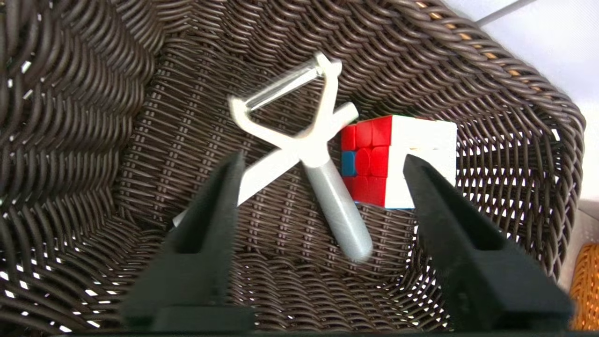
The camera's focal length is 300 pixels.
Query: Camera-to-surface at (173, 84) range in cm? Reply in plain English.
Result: It's roughly 19.4 cm from the lens.
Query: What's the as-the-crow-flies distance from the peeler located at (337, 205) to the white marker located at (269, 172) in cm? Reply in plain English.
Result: They're about 5.4 cm apart.
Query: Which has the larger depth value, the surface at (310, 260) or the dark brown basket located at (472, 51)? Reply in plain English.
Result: the surface at (310, 260)
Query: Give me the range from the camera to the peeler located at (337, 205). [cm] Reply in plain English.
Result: I'd estimate 21.2 cm.
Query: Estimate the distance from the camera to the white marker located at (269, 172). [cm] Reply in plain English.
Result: Maybe 19.7 cm.
